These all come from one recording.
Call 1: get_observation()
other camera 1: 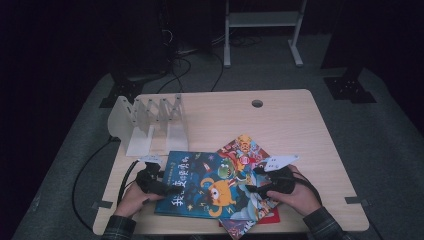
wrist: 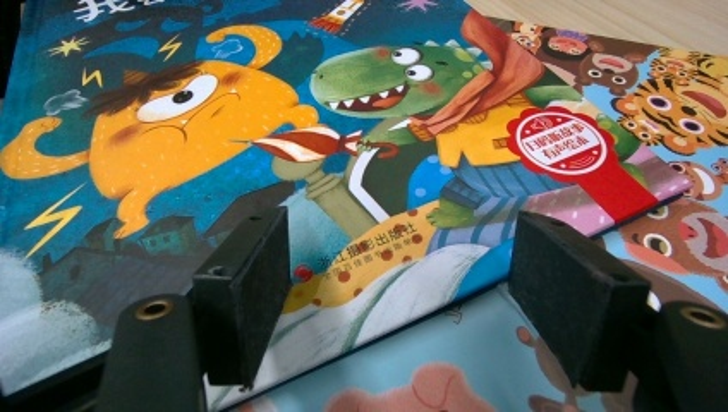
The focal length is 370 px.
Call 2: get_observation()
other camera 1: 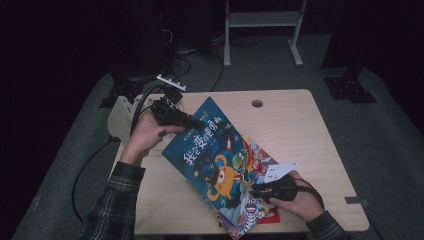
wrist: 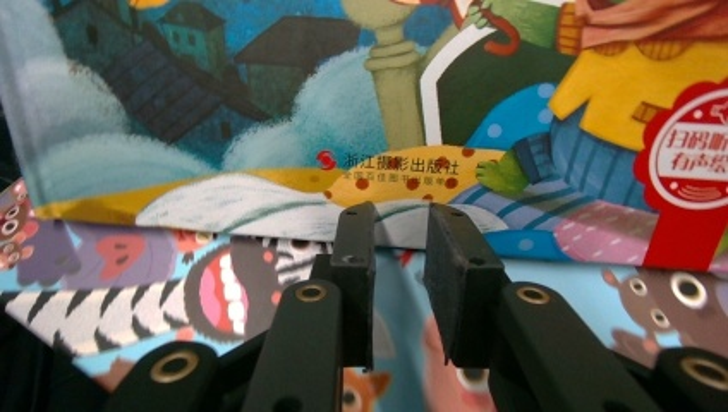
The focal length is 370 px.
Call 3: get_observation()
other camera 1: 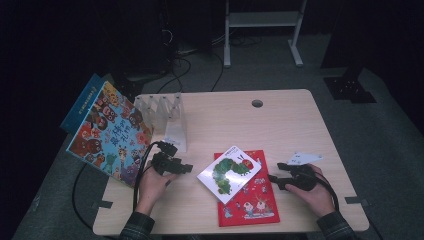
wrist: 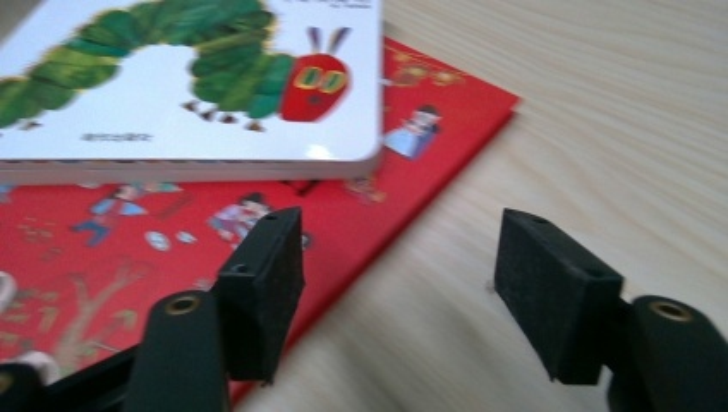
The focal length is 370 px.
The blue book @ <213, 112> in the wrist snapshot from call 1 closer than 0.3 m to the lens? Yes.
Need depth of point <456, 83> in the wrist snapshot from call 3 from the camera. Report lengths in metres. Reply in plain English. Looking through the camera, point <456, 83> in the wrist snapshot from call 3 is about 0.162 m away.
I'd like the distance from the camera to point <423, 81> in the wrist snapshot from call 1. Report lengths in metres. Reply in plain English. The camera sees point <423, 81> in the wrist snapshot from call 1 at a depth of 0.205 m.
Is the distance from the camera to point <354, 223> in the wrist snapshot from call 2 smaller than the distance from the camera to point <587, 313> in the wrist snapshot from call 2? Yes.
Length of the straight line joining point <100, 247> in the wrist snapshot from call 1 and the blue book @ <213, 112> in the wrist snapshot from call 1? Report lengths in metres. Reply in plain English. The distance from point <100, 247> in the wrist snapshot from call 1 to the blue book @ <213, 112> in the wrist snapshot from call 1 is 0.088 m.
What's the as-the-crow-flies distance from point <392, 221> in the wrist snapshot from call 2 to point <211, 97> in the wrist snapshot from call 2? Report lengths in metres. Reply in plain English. Point <392, 221> in the wrist snapshot from call 2 and point <211, 97> in the wrist snapshot from call 2 are 0.076 m apart.
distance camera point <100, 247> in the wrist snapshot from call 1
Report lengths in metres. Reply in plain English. Seen from the camera, point <100, 247> in the wrist snapshot from call 1 lies at a depth of 0.156 m.
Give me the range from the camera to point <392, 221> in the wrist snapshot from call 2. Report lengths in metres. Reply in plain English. The depth of point <392, 221> in the wrist snapshot from call 2 is 0.124 m.
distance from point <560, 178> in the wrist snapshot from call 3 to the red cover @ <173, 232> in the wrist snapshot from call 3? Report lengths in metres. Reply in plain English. Point <560, 178> in the wrist snapshot from call 3 and the red cover @ <173, 232> in the wrist snapshot from call 3 sit about 0.146 m from each other.
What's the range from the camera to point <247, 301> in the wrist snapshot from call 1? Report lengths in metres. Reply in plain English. The estimated depth of point <247, 301> in the wrist snapshot from call 1 from the camera is 0.071 m.
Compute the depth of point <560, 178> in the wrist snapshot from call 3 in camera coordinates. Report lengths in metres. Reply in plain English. The z-distance from the camera to point <560, 178> in the wrist snapshot from call 3 is 0.146 m.
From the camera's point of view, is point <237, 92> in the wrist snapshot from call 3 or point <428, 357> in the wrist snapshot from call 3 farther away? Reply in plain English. Checking point <428, 357> in the wrist snapshot from call 3 against point <237, 92> in the wrist snapshot from call 3, the farther from the camera turns out to be point <237, 92> in the wrist snapshot from call 3.
